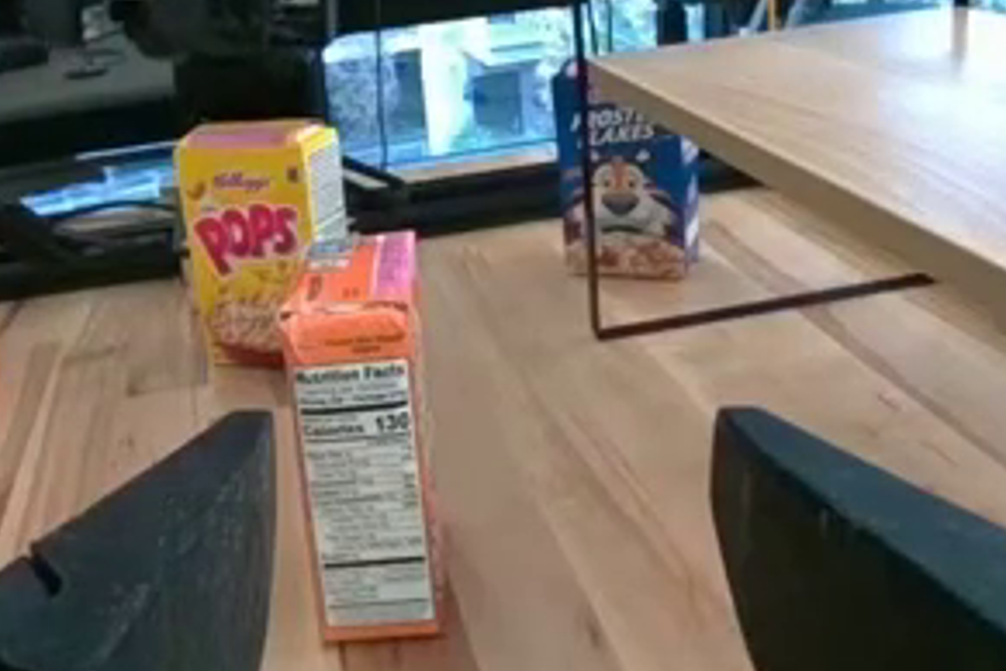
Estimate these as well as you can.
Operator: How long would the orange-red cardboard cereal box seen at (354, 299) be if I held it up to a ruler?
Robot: 0.132 m
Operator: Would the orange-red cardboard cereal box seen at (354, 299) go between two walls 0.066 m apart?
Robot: yep
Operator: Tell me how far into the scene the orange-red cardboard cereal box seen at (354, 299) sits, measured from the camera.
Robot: 0.346 m
